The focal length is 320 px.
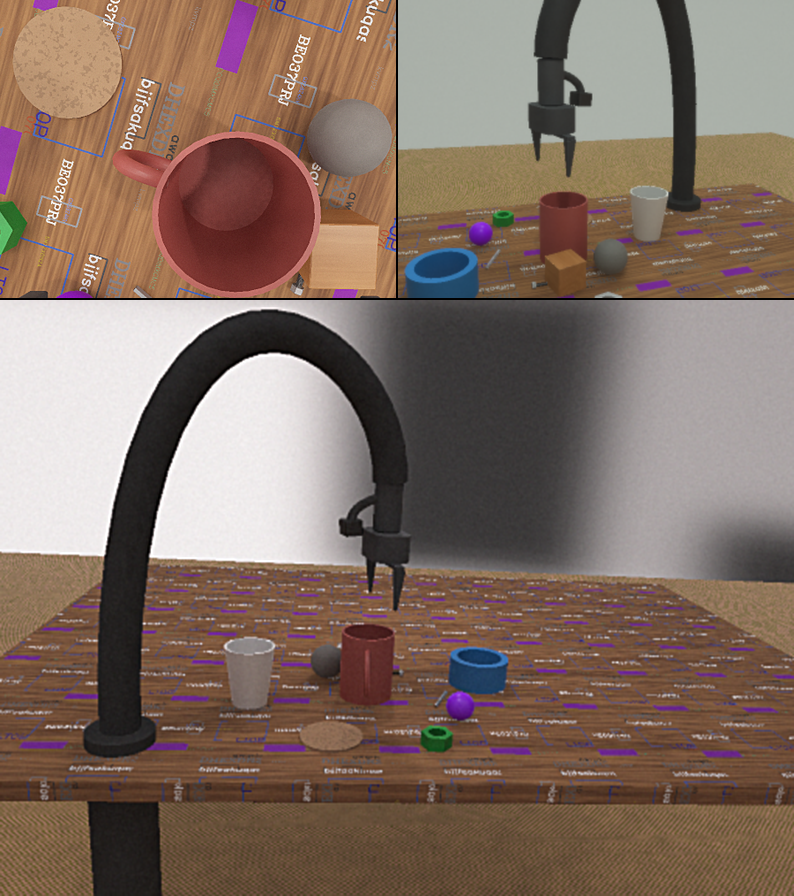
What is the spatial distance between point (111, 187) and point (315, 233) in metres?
0.173

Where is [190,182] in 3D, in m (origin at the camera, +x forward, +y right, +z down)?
(0.261, -0.006, 0.028)

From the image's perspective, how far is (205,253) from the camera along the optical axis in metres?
0.202

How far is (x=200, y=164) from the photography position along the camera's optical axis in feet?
0.852

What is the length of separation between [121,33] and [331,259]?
0.770 ft

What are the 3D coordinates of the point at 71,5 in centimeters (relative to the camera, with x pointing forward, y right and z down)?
(26.2, -10.2, -11.5)

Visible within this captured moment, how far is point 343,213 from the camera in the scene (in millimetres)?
246

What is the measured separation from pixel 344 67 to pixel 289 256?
16.7 cm

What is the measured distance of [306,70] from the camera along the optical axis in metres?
0.257

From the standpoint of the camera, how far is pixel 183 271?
0.160 metres

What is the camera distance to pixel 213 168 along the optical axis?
0.851 ft

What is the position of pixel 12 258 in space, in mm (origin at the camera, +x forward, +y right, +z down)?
(274, -160, 94)

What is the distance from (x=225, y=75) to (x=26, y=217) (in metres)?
0.206

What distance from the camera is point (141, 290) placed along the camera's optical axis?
0.266 m

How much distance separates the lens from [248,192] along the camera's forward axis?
259mm

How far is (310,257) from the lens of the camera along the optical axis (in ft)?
0.717
